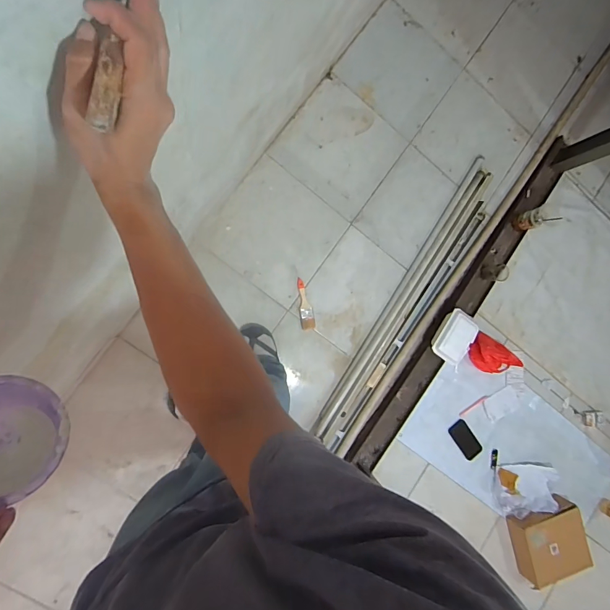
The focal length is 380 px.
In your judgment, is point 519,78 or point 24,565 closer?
point 24,565

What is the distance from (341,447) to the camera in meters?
1.387

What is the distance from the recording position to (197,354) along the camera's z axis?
357mm

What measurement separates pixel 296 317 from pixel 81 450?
80.9 centimetres

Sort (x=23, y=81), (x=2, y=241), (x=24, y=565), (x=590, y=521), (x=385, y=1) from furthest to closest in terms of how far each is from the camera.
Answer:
1. (x=590, y=521)
2. (x=385, y=1)
3. (x=24, y=565)
4. (x=2, y=241)
5. (x=23, y=81)

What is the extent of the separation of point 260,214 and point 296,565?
123.2cm

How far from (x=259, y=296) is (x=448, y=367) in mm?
763

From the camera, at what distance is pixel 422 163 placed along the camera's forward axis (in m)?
1.473

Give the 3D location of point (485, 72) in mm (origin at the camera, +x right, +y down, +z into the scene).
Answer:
(723, -928, 1534)

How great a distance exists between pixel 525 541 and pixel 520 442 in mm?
369

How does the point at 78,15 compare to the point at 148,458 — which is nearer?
the point at 78,15

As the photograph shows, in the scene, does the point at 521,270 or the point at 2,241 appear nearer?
the point at 2,241

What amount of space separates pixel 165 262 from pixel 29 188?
0.153 meters

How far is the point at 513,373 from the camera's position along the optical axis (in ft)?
5.101

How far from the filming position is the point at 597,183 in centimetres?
161.6

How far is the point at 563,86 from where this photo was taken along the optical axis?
158.3 centimetres

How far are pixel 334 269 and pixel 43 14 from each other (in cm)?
120.8

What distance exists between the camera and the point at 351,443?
54.85 inches

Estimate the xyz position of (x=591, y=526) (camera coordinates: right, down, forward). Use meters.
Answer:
(1.184, 0.913, 1.585)

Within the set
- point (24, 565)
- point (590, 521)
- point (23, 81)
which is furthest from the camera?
point (590, 521)

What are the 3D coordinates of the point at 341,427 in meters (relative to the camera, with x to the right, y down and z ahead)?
(0.131, 0.441, 1.385)

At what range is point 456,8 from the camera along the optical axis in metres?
1.515

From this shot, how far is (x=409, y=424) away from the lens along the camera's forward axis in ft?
4.901
